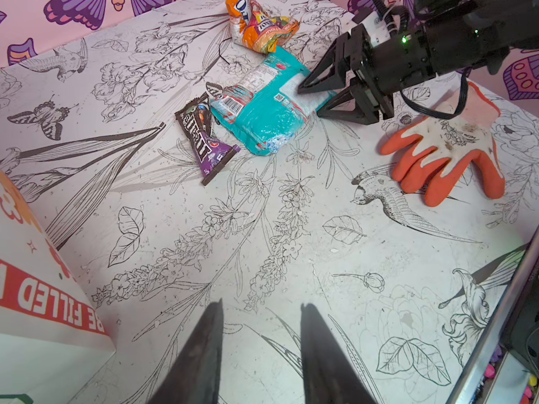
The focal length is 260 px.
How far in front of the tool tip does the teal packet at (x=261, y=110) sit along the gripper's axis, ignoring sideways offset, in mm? 307 millimeters
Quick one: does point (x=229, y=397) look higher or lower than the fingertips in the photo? lower
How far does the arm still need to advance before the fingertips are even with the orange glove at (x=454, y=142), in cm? 27.6 centimeters
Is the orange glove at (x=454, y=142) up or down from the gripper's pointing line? down
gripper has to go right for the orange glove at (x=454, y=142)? yes
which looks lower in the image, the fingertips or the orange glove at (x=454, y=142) the fingertips
